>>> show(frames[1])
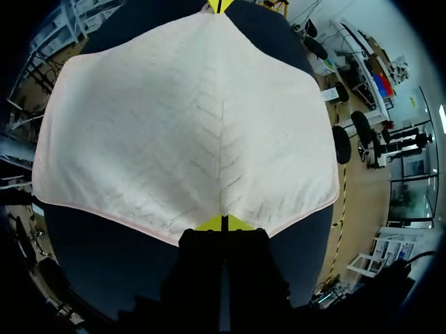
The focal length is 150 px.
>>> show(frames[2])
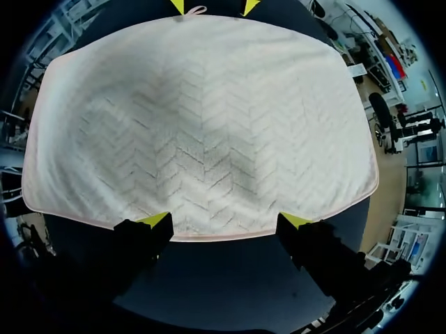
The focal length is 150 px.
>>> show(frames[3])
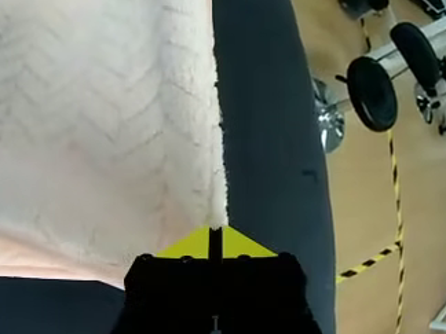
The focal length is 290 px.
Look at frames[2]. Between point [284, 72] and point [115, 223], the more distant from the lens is point [284, 72].
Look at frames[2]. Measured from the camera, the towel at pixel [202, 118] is 0.152 metres away.
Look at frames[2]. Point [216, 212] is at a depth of 0.144 metres.
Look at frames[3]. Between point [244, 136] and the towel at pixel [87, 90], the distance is 0.135 metres.
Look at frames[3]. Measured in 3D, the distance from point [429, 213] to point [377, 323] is 0.874 metres.
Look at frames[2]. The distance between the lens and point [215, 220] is 0.143 metres.
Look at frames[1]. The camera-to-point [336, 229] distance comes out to 1.216 metres.
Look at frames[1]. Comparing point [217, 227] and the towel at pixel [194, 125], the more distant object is the towel at pixel [194, 125].
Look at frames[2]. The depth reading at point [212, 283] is 0.141 metres.
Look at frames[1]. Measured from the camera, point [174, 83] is 0.209 metres away.
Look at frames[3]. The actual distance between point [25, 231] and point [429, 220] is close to 2.259 metres.
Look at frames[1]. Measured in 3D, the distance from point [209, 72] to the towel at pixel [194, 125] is 0.110 metres.
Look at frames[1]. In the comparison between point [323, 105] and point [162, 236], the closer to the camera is point [162, 236].
